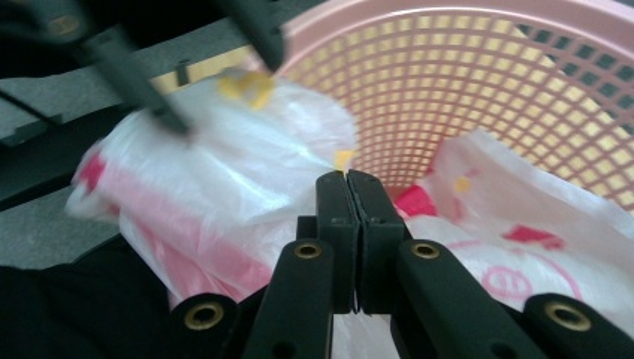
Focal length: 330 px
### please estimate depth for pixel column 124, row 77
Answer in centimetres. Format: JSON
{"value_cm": 9}

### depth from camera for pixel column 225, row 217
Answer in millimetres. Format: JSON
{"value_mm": 141}

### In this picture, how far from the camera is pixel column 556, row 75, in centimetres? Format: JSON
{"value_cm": 21}

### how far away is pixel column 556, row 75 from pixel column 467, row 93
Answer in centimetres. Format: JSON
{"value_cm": 6}

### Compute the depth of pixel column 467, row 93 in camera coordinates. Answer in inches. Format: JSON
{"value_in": 10}

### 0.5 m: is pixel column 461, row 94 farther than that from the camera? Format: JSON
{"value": false}

